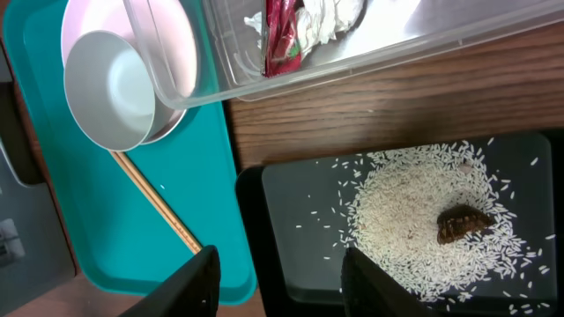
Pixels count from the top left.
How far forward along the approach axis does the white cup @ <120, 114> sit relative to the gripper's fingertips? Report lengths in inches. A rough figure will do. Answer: Roughly 10 inches ahead of the tips.
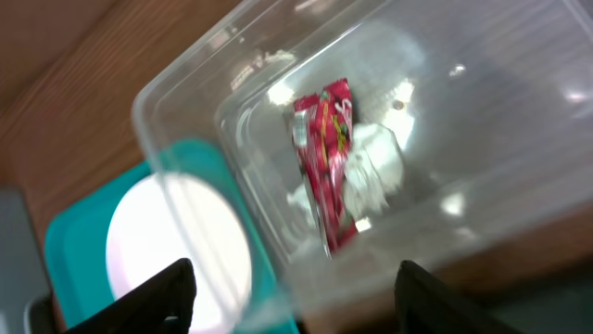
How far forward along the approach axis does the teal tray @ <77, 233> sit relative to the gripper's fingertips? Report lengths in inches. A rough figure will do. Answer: Roughly 10 inches ahead of the tips.
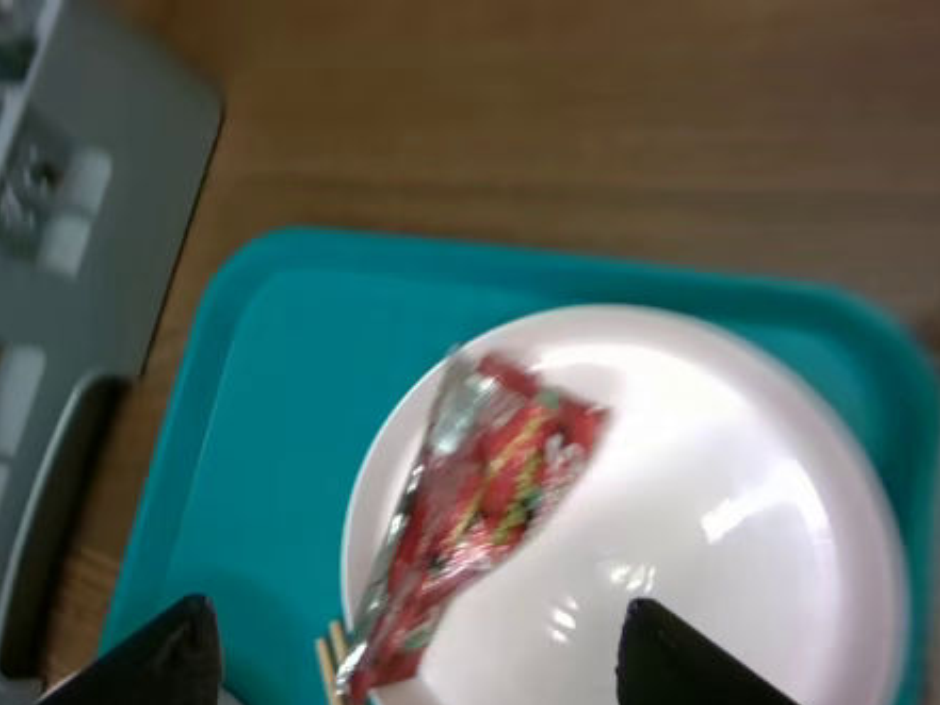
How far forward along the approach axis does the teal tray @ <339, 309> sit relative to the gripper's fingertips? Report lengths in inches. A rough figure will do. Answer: Roughly 9 inches ahead of the tips.
